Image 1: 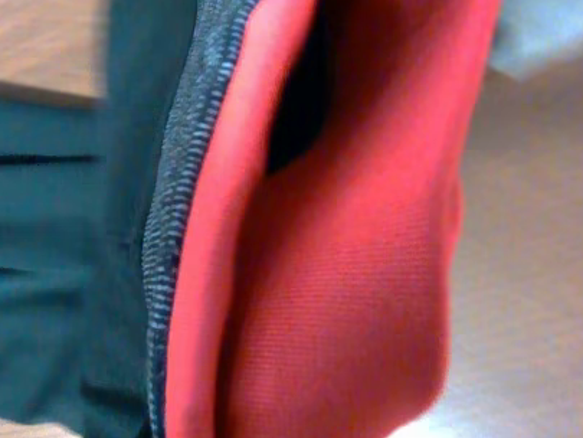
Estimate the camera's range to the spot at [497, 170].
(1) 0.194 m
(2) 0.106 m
1
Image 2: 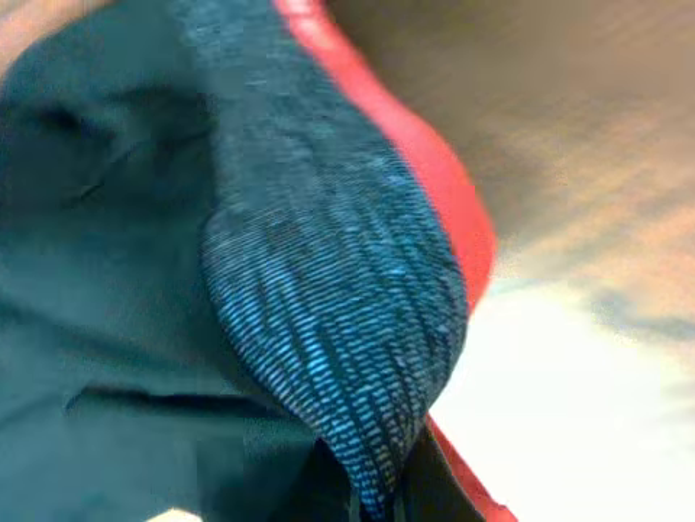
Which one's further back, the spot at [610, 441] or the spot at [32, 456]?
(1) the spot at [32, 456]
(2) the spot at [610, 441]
1
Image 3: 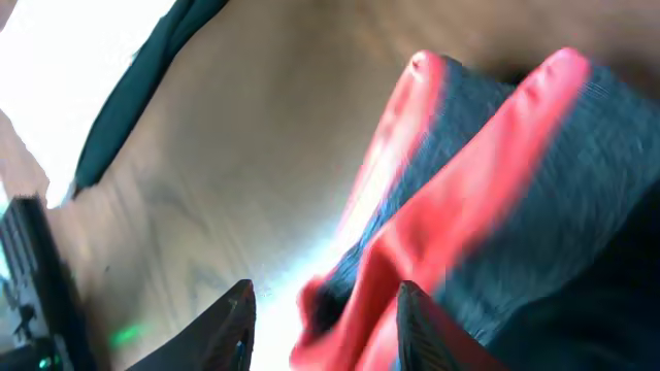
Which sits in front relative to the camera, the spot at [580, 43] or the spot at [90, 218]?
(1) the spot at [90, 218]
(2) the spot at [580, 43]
2
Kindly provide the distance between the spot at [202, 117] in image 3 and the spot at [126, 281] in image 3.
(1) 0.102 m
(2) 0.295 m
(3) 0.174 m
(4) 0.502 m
3
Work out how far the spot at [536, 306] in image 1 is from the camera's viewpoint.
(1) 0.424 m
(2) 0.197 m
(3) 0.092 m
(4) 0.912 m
2
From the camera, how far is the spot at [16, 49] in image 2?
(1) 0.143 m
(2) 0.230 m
2
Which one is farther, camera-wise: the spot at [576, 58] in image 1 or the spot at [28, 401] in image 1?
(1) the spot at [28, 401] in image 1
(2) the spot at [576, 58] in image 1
1
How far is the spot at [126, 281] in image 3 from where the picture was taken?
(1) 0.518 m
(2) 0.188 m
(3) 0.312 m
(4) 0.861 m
3
